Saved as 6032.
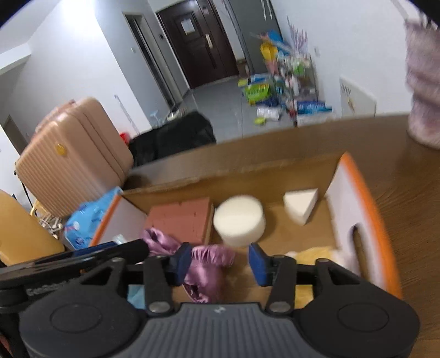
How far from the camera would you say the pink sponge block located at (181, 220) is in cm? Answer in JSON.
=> {"answer_cm": 26.5}
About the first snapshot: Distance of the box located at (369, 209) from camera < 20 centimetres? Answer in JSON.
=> {"answer": true}
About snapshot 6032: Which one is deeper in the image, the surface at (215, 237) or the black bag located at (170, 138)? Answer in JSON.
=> {"answer": "black bag located at (170, 138)"}
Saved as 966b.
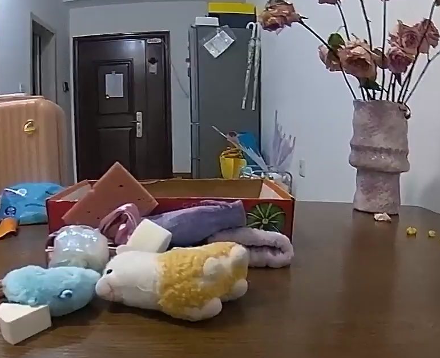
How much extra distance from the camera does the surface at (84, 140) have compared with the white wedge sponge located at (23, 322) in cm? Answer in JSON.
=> {"answer_cm": 469.7}
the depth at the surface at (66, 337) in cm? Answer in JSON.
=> {"answer_cm": 30.0}
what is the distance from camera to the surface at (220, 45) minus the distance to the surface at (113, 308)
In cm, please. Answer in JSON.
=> {"answer_cm": 298.7}
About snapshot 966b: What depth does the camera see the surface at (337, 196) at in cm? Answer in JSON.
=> {"answer_cm": 172.1}
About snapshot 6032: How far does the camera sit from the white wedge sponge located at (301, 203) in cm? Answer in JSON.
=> {"answer_cm": 23.5}
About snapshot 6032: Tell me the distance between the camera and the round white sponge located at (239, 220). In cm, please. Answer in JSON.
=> {"answer_cm": 23.5}
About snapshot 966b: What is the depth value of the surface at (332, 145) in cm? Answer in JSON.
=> {"answer_cm": 178.5}
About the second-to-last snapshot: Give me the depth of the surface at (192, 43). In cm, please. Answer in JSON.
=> {"answer_cm": 330.8}
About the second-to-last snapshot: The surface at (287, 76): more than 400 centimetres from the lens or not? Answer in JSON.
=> {"answer": false}
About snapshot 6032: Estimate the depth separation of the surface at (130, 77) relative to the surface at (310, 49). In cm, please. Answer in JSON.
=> {"answer_cm": 89.7}
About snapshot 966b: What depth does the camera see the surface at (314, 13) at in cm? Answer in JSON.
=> {"answer_cm": 193.2}
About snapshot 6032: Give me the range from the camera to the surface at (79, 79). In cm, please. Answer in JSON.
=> {"answer_cm": 188.9}
